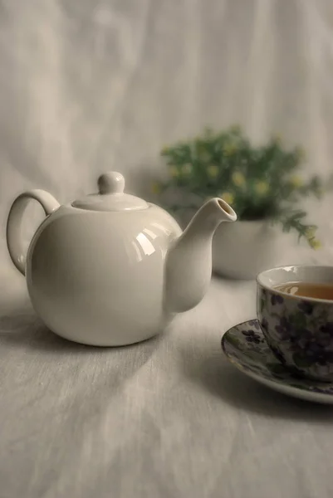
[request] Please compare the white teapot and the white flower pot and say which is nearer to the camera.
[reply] white teapot
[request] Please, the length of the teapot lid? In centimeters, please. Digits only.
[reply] 6.4
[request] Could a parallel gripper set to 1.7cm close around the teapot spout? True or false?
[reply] false
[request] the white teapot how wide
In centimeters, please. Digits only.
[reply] 17.0
